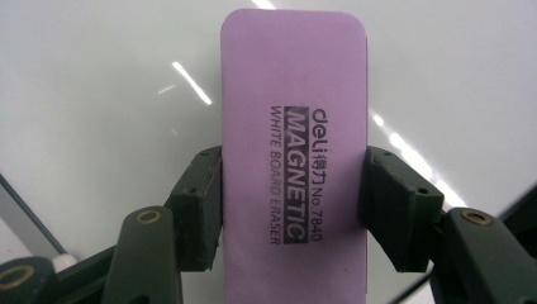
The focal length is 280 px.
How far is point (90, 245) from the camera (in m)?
0.13
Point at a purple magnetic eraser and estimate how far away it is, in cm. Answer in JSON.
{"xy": [295, 52], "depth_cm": 8.3}
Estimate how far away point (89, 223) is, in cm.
13.4
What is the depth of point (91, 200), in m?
0.13
